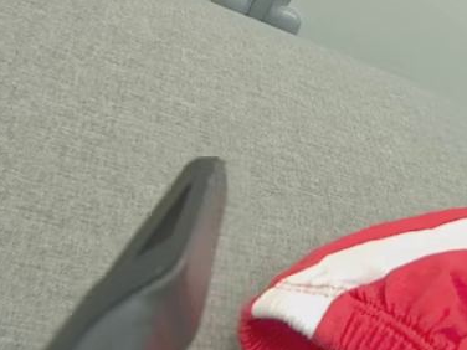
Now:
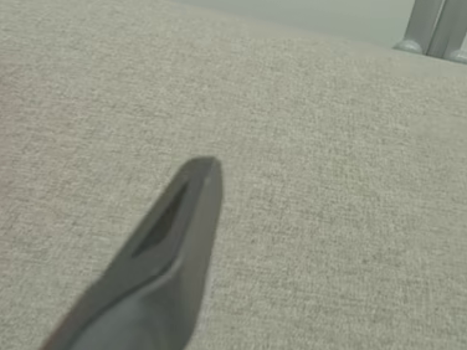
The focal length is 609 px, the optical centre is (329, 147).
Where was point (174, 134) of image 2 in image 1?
out of view
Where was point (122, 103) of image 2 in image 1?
out of view
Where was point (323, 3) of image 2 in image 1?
out of view
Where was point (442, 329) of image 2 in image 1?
out of view
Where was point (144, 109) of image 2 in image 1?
out of view
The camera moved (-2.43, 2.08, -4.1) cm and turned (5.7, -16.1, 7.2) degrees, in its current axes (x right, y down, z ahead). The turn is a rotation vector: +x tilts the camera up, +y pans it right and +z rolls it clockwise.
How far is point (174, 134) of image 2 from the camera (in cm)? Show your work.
Match in image 1: out of view, so can't triangulate
Estimated depth ≈ 26.5 cm
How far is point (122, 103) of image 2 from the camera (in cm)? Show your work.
Match in image 1: out of view, so can't triangulate
Estimated depth ≈ 27.8 cm
